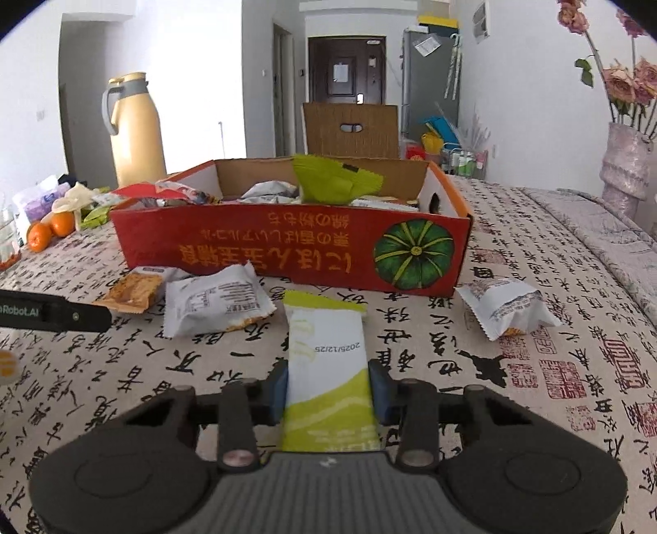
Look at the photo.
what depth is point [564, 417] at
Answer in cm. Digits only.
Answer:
13.2
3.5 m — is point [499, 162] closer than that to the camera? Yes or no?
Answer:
yes
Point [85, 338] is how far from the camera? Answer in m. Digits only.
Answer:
0.190
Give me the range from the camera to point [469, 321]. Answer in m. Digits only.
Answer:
0.209
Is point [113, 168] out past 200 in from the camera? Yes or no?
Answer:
no
